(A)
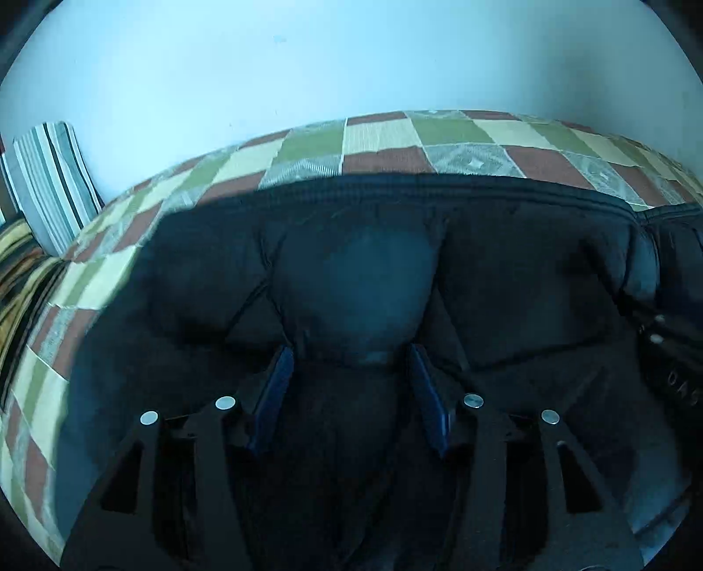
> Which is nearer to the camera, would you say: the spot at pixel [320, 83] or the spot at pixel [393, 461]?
spot at pixel [393, 461]
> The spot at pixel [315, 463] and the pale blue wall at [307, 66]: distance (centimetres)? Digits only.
53.0
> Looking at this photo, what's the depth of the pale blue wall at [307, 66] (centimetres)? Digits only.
35.6
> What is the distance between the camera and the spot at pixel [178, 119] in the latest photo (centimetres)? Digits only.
42.2
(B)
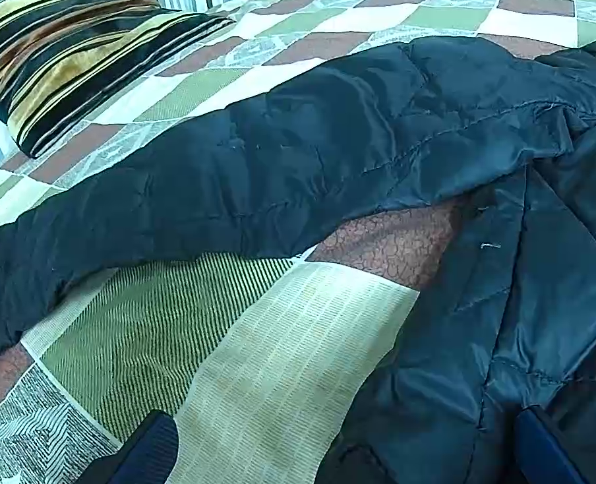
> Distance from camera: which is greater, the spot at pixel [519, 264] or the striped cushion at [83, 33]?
striped cushion at [83, 33]
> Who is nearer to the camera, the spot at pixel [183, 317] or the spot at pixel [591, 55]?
spot at pixel [183, 317]
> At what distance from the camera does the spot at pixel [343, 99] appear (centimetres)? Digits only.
21.6
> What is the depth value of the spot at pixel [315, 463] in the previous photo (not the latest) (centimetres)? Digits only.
7.6
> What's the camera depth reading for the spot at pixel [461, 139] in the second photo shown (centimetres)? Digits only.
16.3
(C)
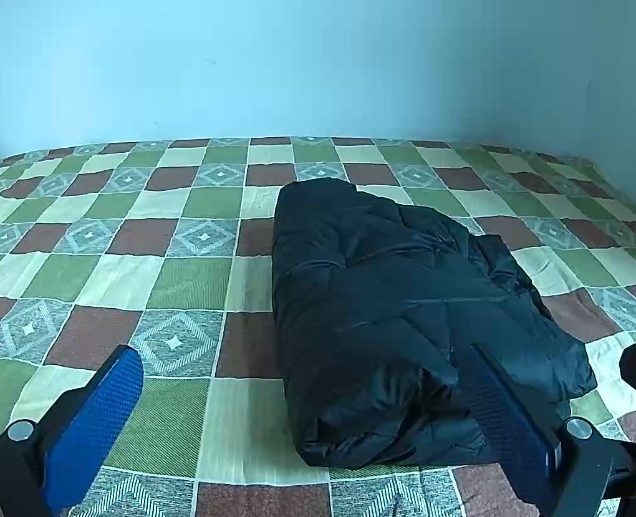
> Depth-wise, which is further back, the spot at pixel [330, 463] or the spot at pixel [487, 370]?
spot at pixel [330, 463]
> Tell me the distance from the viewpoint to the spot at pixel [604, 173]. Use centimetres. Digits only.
87.0
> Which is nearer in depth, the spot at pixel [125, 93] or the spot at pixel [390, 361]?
spot at pixel [390, 361]
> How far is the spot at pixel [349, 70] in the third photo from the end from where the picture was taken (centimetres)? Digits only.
35.9
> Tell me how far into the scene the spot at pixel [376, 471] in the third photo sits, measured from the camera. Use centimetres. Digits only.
25.2
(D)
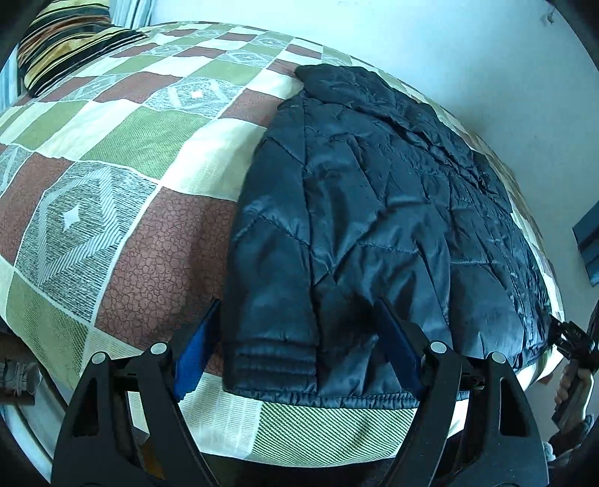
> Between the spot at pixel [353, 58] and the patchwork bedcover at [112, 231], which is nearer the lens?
patchwork bedcover at [112, 231]
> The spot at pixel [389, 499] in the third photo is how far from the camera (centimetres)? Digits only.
23.3
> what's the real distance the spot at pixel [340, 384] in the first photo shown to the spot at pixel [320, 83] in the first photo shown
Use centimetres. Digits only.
48.7
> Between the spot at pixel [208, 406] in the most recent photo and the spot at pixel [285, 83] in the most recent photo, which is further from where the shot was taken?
spot at pixel [285, 83] in the most recent photo
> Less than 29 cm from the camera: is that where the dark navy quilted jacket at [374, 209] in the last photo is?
yep
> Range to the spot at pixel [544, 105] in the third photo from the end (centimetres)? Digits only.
15.7
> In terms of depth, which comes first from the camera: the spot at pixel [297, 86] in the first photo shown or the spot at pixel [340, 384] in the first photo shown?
spot at pixel [340, 384] in the first photo shown
